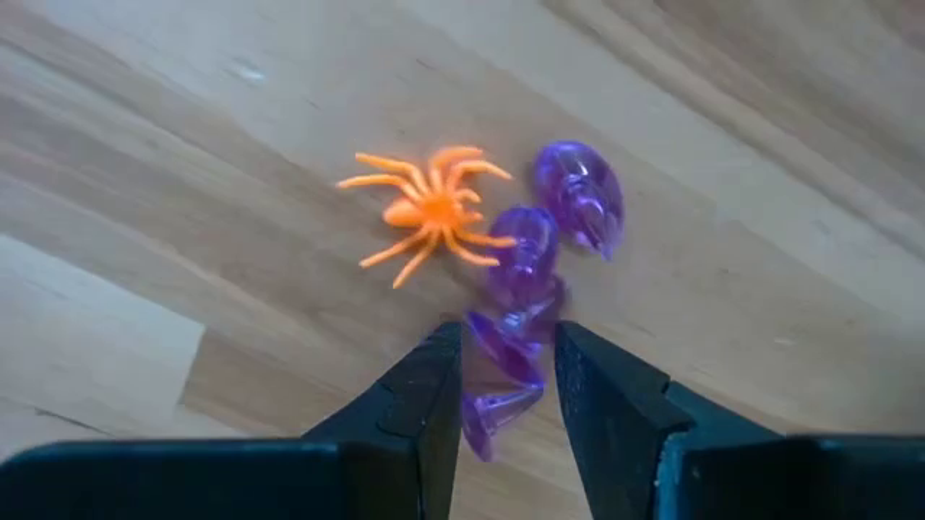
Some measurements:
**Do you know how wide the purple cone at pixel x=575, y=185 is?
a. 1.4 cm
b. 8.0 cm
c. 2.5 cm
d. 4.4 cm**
a

